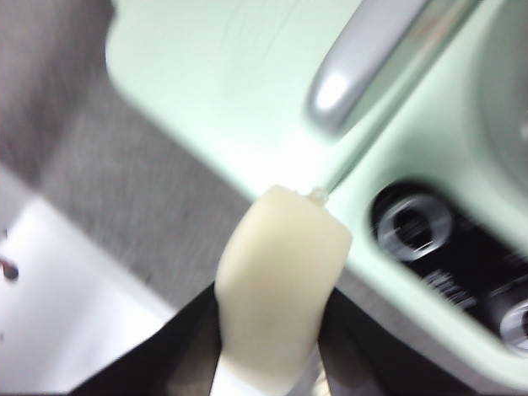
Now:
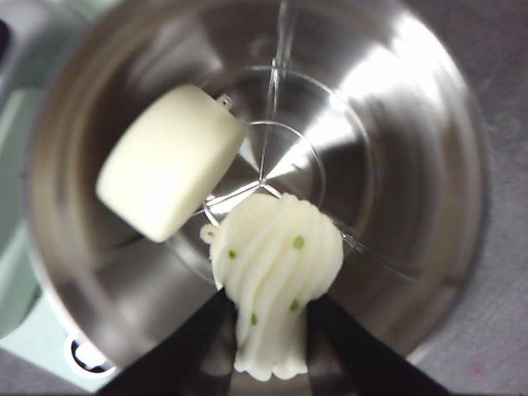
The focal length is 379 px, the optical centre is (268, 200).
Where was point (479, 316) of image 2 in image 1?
out of view
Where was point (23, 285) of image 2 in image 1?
[357, 154]
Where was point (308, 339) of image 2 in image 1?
on the gripper
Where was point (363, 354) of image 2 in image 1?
on the gripper
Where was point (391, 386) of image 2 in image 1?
on the gripper
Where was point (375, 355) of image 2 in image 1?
on the gripper
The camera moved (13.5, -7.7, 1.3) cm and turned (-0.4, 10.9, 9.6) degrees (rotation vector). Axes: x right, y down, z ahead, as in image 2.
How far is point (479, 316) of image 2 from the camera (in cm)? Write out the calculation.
In image 1: out of view, so can't triangulate
Depth by eye ~ 27.2 cm
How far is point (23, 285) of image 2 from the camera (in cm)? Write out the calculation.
In image 1: (357, 154)
Lens distortion: small
Without the rotation = (357, 154) rotated by (0.4, -10.9, -9.6) degrees = (275, 145)
Disparity in x = 275 - 23 = 252 px
Pixels from centre = 275 - 268 = 7 px
Depth = (focal length * move right - pixels from centre * move ahead) / disparity = (379 * 13.5 - 7 * 1.3) / 252 = (5116.5 - 9.1) / 252 = 5107.4 / 252 = 20.3 cm
